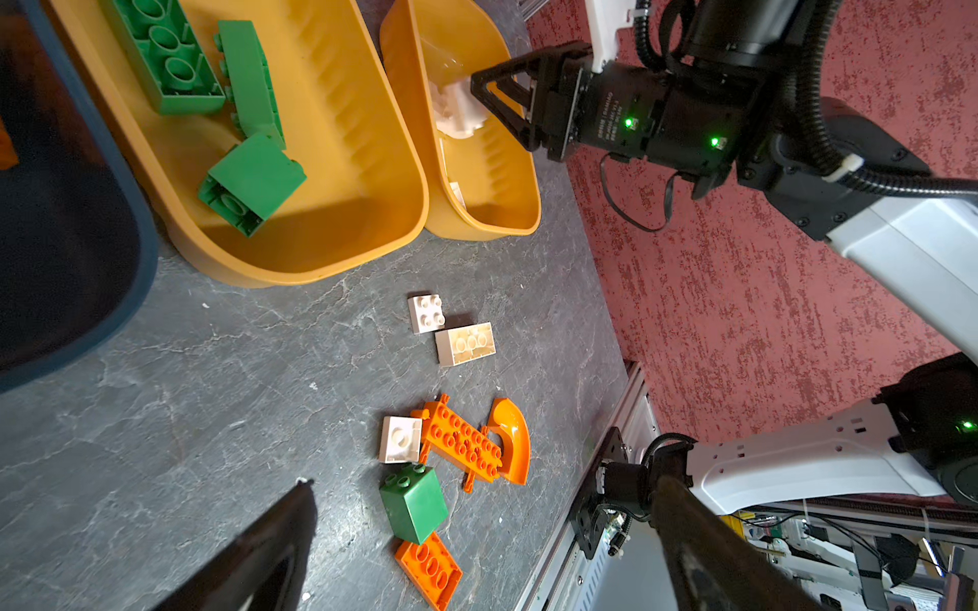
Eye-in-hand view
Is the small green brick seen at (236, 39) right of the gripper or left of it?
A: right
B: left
B
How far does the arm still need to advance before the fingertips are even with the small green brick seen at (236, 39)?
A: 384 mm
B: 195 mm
B
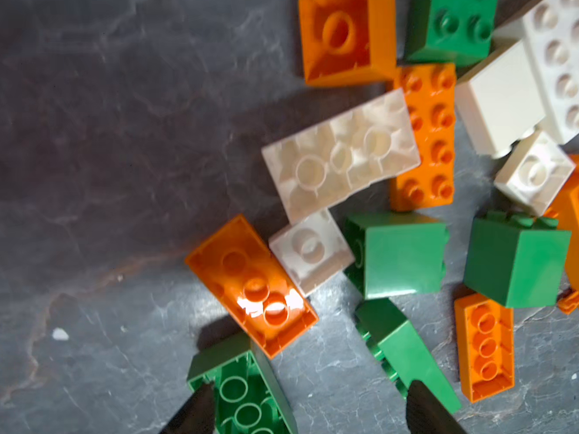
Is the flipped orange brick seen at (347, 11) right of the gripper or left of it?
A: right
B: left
A
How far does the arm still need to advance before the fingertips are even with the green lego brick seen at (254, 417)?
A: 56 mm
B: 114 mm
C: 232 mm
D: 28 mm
D
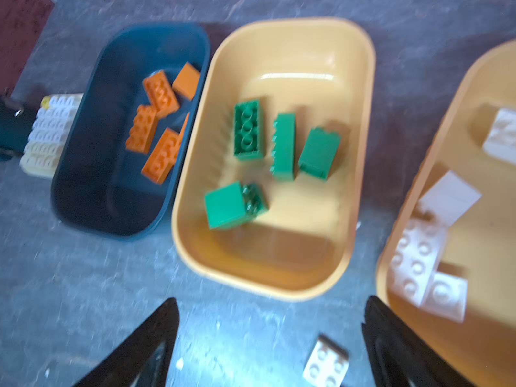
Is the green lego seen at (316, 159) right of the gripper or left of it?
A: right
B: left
A
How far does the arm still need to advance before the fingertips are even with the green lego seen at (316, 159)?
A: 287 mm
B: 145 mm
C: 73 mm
B
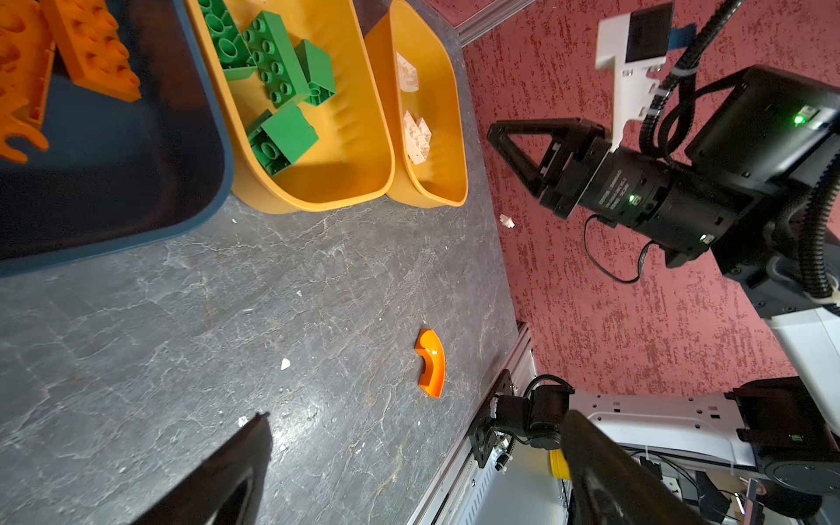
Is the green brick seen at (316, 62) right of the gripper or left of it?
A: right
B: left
B
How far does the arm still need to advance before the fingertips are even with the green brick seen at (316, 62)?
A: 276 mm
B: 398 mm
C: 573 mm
A
